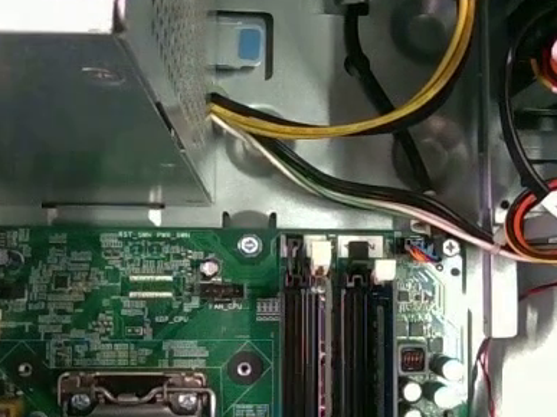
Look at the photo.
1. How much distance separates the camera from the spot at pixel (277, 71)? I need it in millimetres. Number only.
223
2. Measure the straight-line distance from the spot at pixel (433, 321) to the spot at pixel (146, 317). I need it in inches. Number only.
4.0
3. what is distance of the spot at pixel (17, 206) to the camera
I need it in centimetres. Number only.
20.7
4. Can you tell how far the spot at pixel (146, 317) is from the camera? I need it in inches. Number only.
7.8
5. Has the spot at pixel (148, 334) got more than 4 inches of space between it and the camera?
yes
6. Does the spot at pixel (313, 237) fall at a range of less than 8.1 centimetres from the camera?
no
